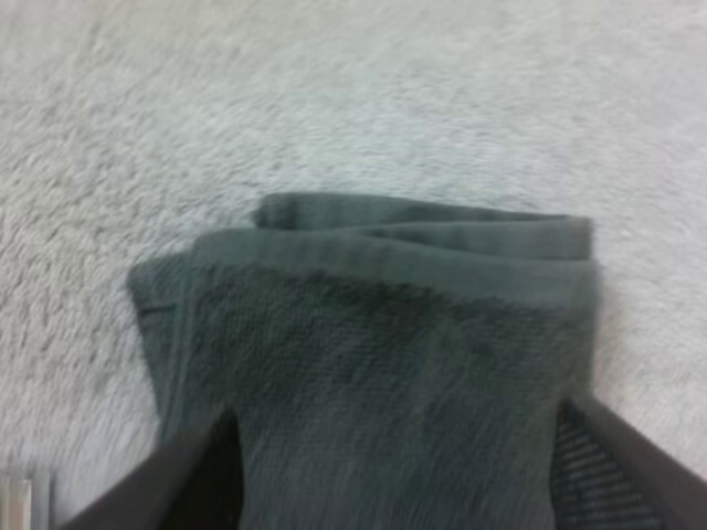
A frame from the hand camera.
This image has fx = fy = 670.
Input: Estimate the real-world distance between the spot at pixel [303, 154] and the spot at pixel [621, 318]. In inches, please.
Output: 4
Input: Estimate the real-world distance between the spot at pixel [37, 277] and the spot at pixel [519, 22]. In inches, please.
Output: 6
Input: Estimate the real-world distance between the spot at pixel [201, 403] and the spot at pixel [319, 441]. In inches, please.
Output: 1
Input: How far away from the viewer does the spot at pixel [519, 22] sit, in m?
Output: 0.21
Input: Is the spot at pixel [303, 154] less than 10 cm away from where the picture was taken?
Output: Nope.
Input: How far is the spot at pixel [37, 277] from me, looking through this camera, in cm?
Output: 19
